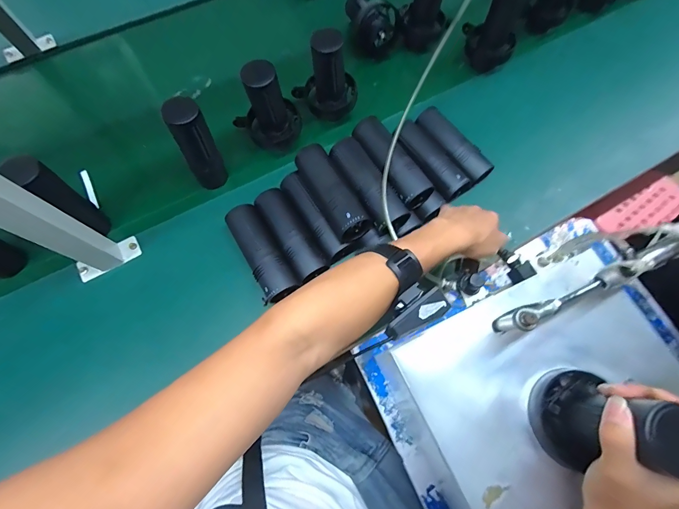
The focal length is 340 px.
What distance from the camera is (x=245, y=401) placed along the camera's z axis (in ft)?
0.763

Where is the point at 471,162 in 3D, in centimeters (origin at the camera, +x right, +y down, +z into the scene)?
(23.0, -16.1, 58.6)

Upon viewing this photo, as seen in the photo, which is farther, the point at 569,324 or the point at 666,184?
the point at 666,184

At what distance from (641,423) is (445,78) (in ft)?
2.467

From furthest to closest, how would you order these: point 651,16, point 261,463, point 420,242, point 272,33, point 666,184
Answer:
point 272,33
point 666,184
point 651,16
point 261,463
point 420,242

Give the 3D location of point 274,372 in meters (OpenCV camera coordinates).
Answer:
(-0.050, 0.090, 0.258)

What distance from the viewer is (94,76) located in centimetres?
119.6

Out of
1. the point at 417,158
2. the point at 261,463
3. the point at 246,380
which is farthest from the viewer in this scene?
the point at 417,158

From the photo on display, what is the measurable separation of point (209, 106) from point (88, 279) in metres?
0.402

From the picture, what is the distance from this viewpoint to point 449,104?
0.712 meters

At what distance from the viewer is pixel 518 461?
1.159ft

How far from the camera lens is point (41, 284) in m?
0.560

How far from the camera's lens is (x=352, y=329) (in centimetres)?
31.9

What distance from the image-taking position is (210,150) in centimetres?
55.8

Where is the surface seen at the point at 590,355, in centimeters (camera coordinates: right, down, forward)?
(28.8, 11.7, 38.7)

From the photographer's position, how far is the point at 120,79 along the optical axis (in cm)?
128.3

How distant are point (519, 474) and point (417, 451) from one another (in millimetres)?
173

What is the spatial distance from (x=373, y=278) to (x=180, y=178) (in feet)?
1.507

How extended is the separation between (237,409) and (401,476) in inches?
16.50

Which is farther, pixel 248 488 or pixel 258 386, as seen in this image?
pixel 248 488

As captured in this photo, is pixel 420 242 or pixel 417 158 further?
pixel 417 158

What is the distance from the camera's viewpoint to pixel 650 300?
0.575 metres

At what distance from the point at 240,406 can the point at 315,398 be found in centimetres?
34.8
